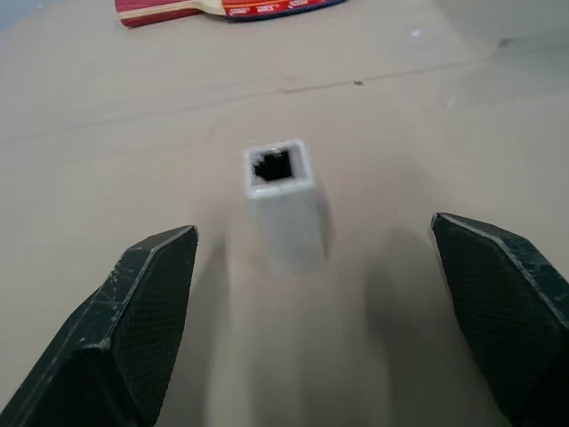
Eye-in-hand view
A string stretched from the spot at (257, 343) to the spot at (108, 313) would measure 46 mm.
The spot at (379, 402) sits 80 mm from the camera.
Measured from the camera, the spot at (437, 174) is 125 mm away.
